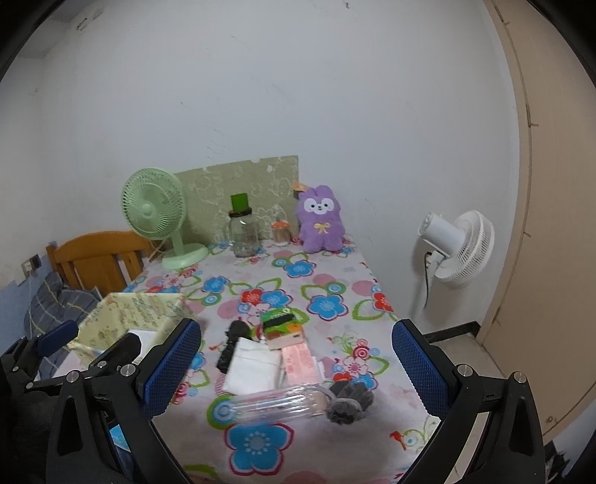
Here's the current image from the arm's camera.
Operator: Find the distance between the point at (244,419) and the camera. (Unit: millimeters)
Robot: 225 mm
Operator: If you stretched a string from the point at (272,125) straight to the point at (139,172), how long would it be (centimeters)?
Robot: 43.4 cm
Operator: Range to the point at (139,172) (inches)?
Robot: 19.3 in
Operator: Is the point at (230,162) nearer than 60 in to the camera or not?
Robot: yes
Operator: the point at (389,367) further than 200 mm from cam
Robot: yes
